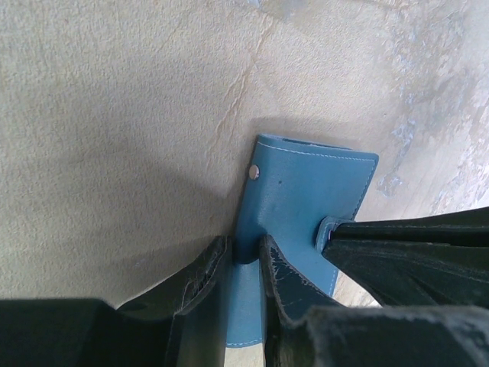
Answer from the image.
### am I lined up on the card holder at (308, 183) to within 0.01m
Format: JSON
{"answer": false}

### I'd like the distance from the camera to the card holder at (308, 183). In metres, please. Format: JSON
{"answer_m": 0.151}

